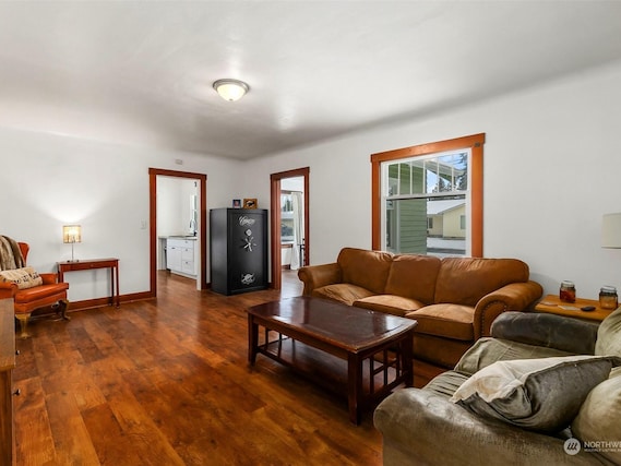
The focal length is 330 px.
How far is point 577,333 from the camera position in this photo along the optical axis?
6.19 feet

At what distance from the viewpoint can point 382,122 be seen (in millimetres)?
3941

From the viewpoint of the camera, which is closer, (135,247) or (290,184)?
(135,247)

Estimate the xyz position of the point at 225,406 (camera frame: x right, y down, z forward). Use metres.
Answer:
(-0.56, 1.13, 2.10)

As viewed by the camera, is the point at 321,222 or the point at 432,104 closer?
the point at 432,104

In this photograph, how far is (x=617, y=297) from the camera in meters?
2.44

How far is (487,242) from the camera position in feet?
11.2

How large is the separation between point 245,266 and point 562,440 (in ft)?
16.3

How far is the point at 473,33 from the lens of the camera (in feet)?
6.98

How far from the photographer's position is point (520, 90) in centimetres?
306

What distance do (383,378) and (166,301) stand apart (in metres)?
3.66

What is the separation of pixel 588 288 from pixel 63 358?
14.9 ft

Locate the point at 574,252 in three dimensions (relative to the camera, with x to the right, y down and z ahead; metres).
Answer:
(2.25, 0.17, 2.89)

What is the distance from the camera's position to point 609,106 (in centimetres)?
272

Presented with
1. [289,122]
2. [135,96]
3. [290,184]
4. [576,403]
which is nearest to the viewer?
[576,403]

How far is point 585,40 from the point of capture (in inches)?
89.9

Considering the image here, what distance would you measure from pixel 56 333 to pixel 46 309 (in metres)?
0.93

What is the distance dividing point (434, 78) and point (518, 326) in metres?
2.00

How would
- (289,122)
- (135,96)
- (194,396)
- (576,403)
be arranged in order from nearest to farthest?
(576,403)
(194,396)
(135,96)
(289,122)

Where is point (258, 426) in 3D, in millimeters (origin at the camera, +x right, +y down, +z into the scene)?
(-311, 1135, 1903)

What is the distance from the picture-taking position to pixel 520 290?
8.66 ft

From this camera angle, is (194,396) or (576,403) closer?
(576,403)

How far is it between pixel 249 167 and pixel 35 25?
4375mm
